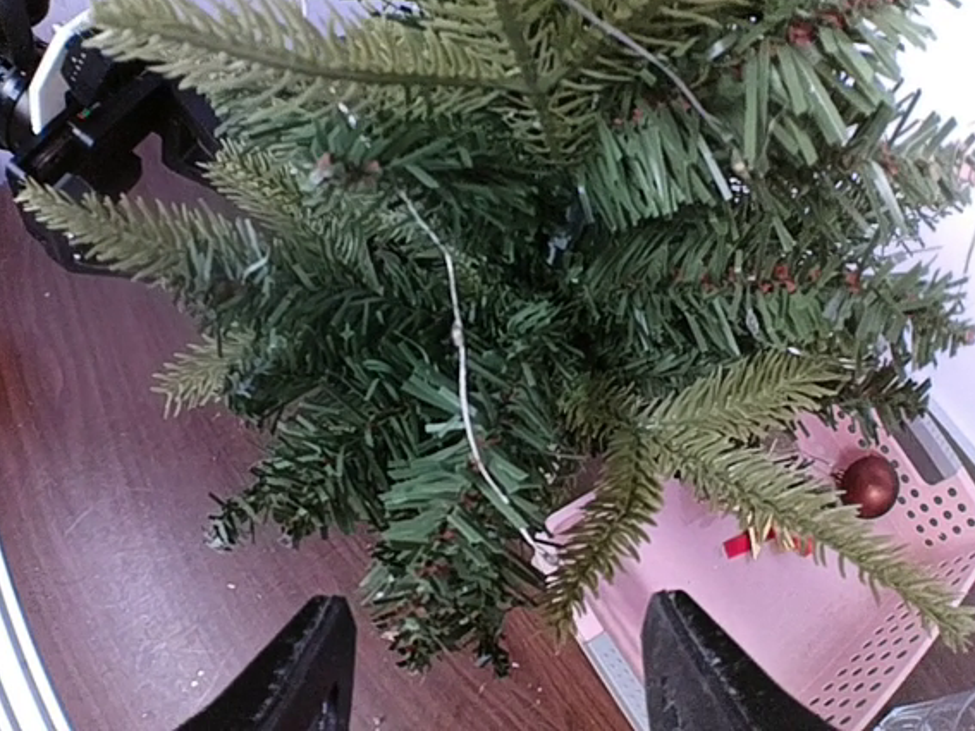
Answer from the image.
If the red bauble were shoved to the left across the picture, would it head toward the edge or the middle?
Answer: the middle
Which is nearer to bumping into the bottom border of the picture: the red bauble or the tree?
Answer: the red bauble
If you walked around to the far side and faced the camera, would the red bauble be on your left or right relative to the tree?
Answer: left
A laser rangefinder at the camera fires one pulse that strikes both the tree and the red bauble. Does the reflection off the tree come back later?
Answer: no
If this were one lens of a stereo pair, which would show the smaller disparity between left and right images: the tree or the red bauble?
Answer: the red bauble
